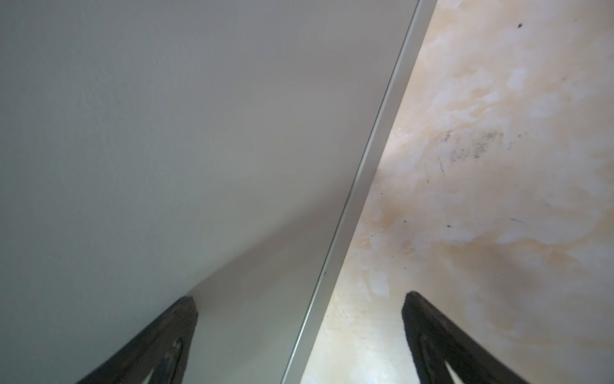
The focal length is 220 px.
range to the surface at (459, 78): 14.5 centimetres.
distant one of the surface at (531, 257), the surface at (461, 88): The surface at (461, 88).
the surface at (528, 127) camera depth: 11.6 centimetres.
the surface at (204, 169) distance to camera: 8.8 centimetres.
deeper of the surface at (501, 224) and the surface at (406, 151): The surface at (406, 151).
